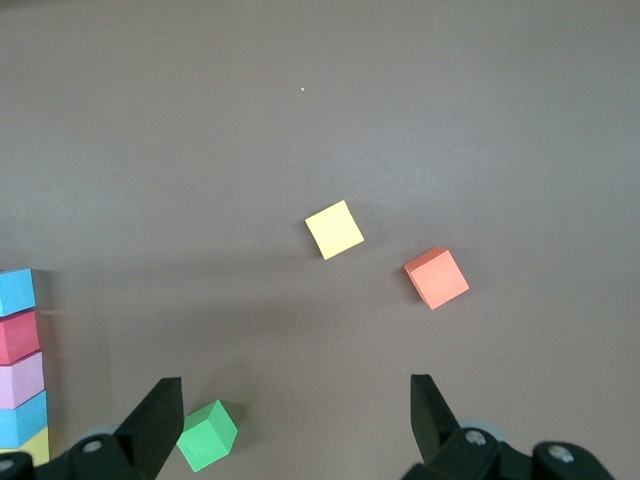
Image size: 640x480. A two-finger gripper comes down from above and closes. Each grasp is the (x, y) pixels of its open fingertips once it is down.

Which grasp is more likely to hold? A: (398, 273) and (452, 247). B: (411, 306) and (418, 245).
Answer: A

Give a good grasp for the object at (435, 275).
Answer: [[409, 290], [458, 262]]

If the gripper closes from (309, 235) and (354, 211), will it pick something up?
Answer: Yes

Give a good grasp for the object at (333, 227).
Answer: [[310, 241], [358, 216]]

